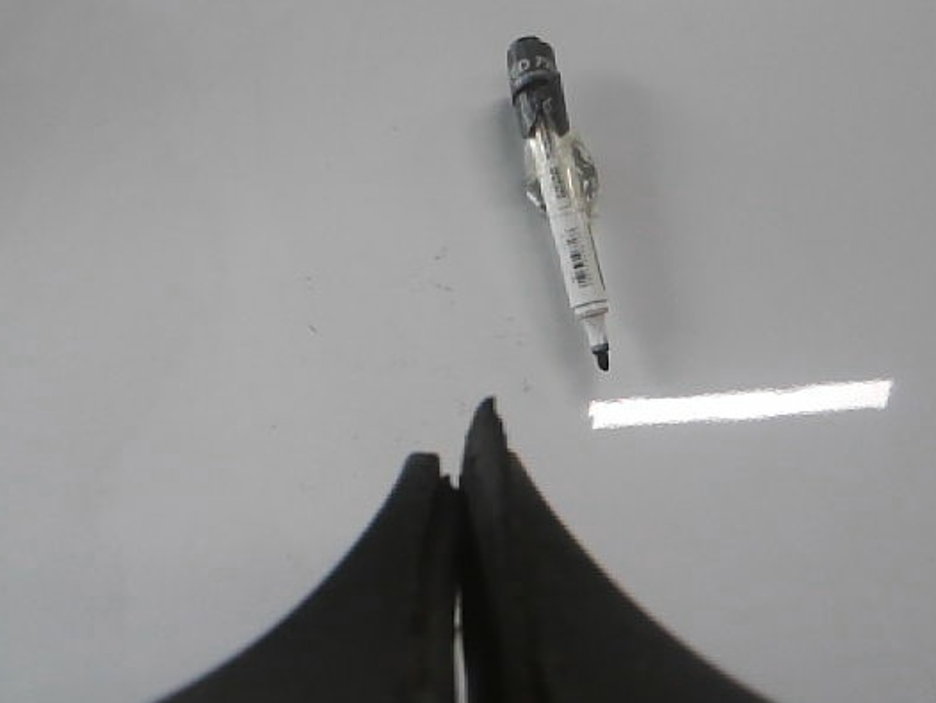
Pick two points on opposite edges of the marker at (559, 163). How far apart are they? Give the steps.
Real span ≈ 12.6 cm
Edge pixels: (537, 38), (592, 350)
Span in the image = √((592 − 537)² + (350 − 38)²) = 317 px
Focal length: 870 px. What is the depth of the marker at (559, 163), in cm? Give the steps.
Distance from the camera = focal length × real span ÷ span in the image = 870 × 12.6 ÷ 317 = 34.6 cm
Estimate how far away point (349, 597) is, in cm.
7.8
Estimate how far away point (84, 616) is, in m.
0.35
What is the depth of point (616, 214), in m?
0.36
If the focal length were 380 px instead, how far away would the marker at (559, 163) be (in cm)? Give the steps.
Distance from the camera = focal length × real span ÷ span in the image = 380 × 12.6 ÷ 317 = 15.1 cm
